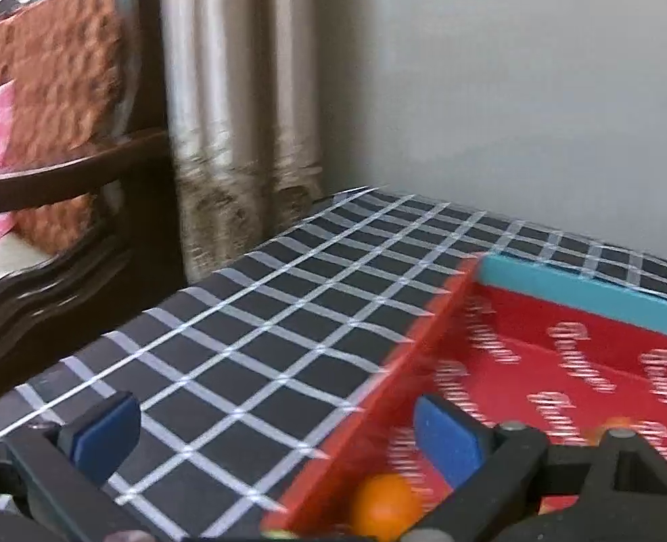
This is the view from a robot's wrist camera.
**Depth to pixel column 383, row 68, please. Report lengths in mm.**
579

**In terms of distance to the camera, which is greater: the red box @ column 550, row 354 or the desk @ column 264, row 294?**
desk

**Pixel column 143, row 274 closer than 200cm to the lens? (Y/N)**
Y

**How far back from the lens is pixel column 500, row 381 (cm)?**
28.4

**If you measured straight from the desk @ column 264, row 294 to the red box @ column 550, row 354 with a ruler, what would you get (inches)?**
8.3

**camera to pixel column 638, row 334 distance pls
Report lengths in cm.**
27.2

